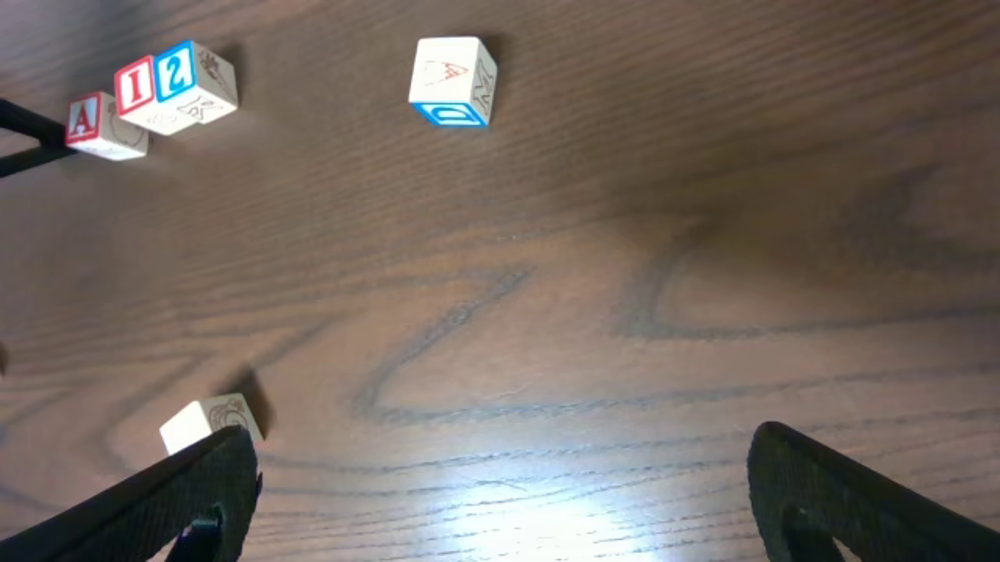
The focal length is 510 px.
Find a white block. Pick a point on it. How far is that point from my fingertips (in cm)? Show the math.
Where the fingertips would meet: pixel (494, 464), depth ≈ 9.5 cm
White block: pixel (453, 85), depth ≈ 22.3 cm
Ahead = object depth - fingertip depth = 22.3 - 9.5 = 12.8 cm
Right of the fingertips ≈ -1.8 cm
Down from the fingertips ≈ -12.0 cm
Total distance = sqrt(ahead^2 + right^2 + down^2) = sqrt(12.8^2 + (-1.8)^2 + (-12.0)^2) = 17.6 cm
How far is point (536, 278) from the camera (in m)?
0.232
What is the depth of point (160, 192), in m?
0.313
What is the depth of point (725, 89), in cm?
21.3
